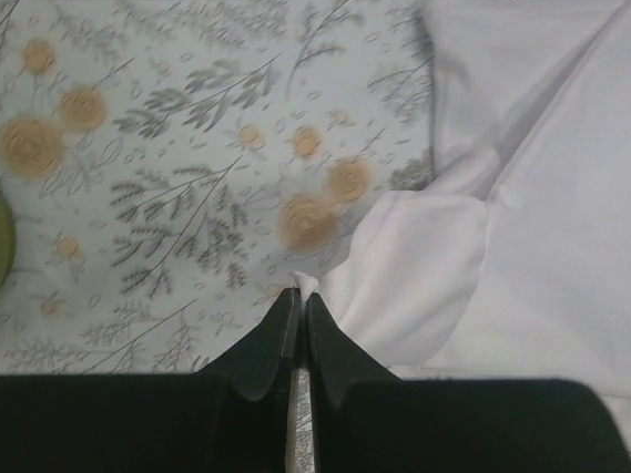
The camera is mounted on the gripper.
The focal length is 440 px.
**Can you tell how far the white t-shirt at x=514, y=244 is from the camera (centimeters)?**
Depth: 28.4 centimeters.

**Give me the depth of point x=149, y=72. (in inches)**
Its depth is about 10.8 inches.

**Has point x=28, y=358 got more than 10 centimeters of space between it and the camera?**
yes

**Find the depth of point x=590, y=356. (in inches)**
About 12.2 inches.

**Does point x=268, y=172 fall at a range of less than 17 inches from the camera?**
yes

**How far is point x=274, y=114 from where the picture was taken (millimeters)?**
Depth: 290 millimeters.

